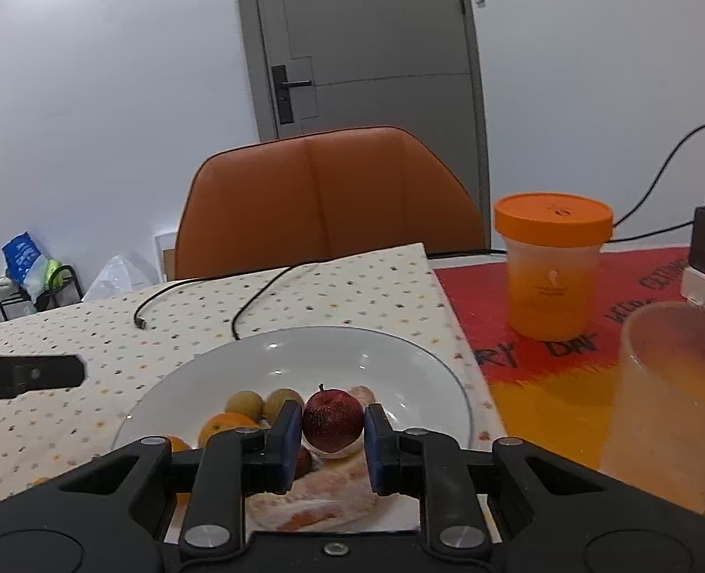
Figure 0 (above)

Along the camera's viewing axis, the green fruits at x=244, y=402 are 9.9 inches out.
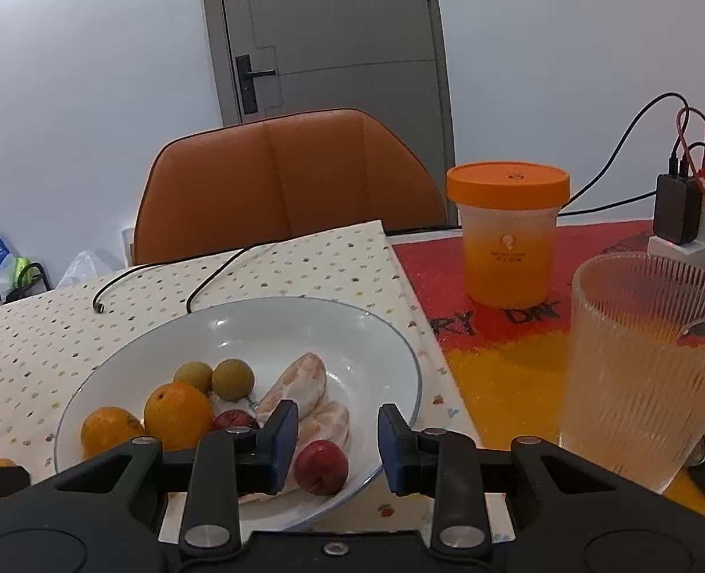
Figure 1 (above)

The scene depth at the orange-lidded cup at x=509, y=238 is 12.0 inches.
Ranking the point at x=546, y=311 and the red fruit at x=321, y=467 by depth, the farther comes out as the point at x=546, y=311.
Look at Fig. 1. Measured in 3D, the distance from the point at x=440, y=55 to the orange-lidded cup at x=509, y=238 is 57.7 inches.
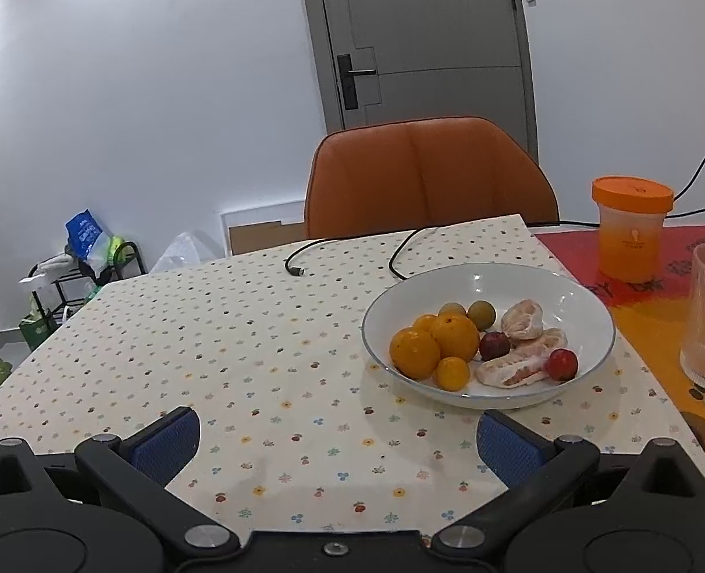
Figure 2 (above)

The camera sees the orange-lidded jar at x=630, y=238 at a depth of 15.6 inches.
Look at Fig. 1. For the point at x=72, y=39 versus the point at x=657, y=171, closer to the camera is the point at x=657, y=171.
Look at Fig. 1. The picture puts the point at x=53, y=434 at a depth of 9.2 inches.
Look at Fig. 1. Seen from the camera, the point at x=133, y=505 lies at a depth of 2.4 inches.
